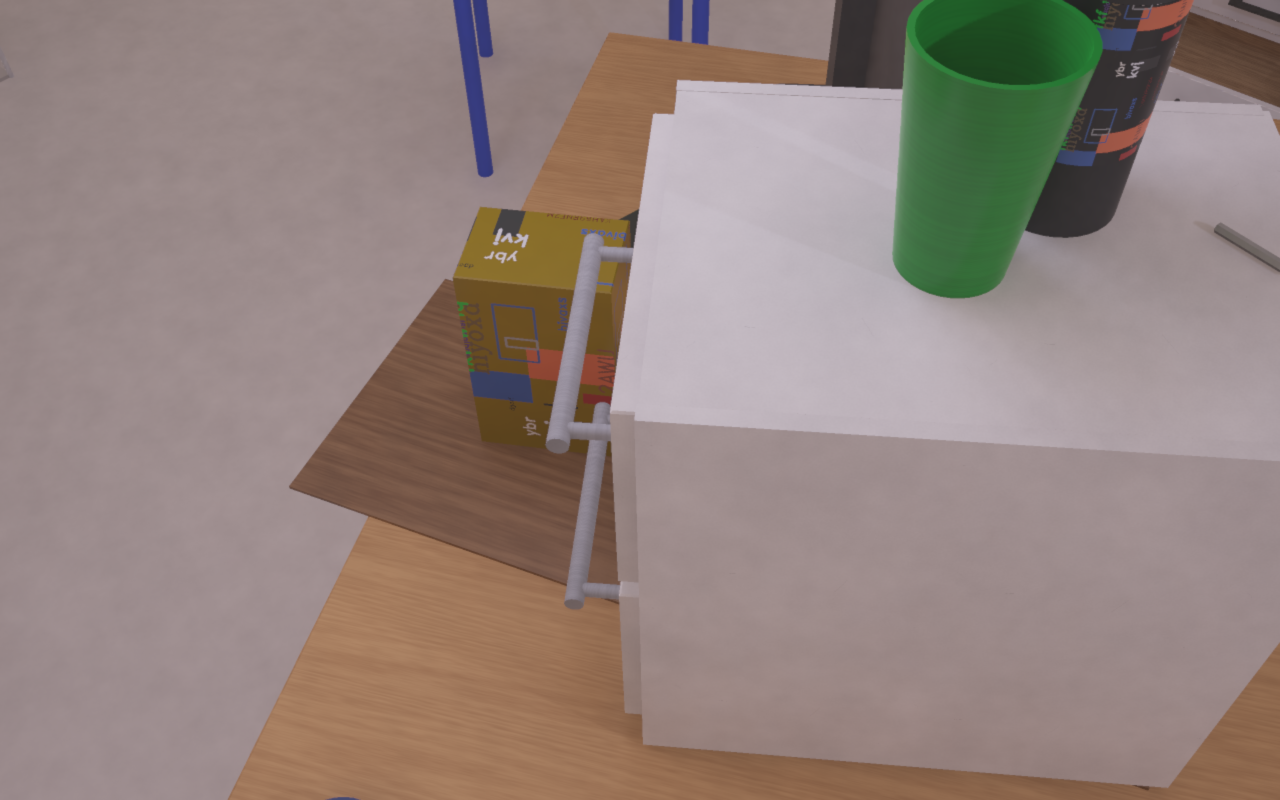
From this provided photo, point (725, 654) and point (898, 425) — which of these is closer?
point (898, 425)

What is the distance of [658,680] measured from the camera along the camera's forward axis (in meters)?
0.626

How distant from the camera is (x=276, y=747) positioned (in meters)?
0.689

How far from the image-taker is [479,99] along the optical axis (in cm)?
201.4

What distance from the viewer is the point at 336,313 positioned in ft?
6.271

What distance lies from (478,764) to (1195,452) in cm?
42.2

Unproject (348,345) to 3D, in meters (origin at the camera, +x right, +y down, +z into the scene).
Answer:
(-0.454, -0.085, 1.864)

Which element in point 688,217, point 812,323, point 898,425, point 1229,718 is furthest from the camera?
point 1229,718

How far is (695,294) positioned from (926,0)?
0.149 metres

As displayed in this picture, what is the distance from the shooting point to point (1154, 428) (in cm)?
46.3

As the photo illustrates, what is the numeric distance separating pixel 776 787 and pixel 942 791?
92 mm

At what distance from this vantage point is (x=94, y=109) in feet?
7.500

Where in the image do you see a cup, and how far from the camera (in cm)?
(982,132), 43.8 cm

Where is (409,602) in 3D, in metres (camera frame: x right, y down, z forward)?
(-0.145, 0.127, 0.752)

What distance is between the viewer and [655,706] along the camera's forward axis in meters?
0.648

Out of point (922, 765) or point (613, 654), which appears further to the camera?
point (613, 654)

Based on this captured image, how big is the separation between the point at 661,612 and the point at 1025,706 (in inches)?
7.76

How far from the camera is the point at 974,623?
556mm
